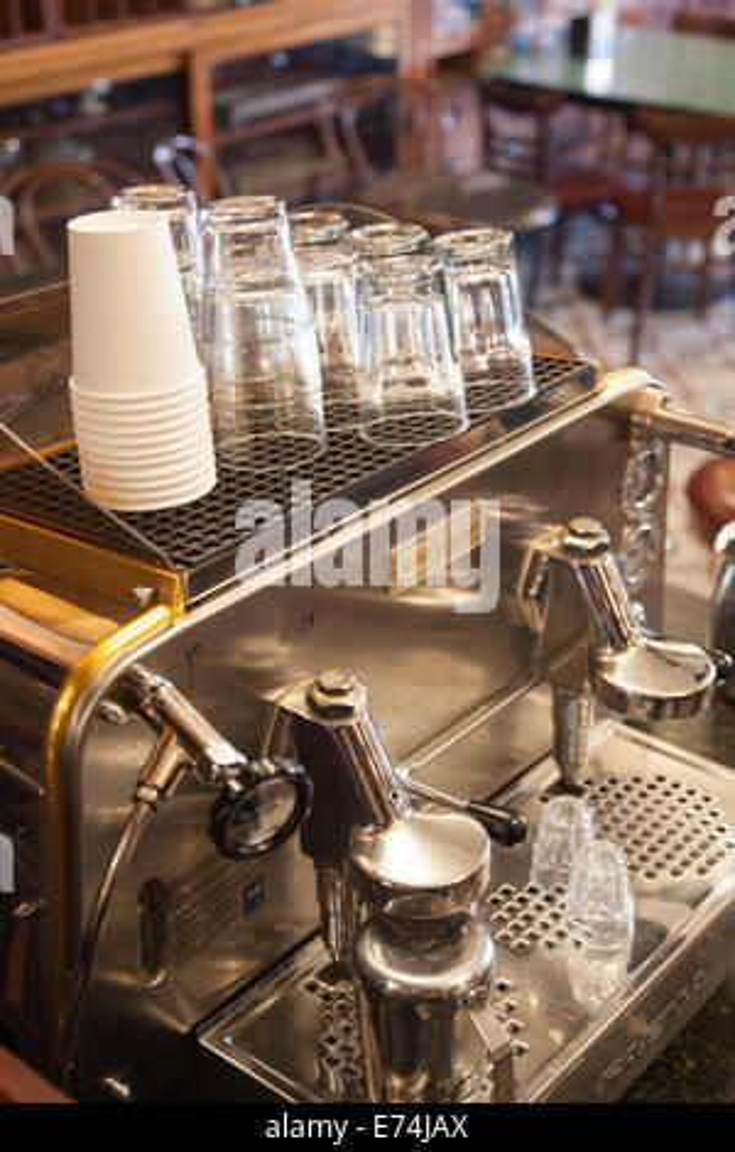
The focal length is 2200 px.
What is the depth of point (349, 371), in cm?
133.7
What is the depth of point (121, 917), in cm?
115.7
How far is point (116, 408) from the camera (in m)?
1.169
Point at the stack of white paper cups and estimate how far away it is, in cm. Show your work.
Pixel: (135, 366)
Endpoints: (113, 212), (155, 508)
Size in the image = √((155 - 113)² + (508 - 212)²) = 299 px
Real size ≈ 15.9 cm
Depth = focal length · real size / size in the image = 2200 · 15.9 / 299 = 117.0 cm
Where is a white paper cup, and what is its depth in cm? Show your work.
Pixel: (128, 307)
Endpoints: (111, 212), (140, 395)
Size in the image = √((140 - 111)² + (395 - 212)²) = 185 px
Real size ≈ 9.7 cm
Depth = focal length · real size / size in the image = 2200 · 9.7 / 185 = 115.4 cm
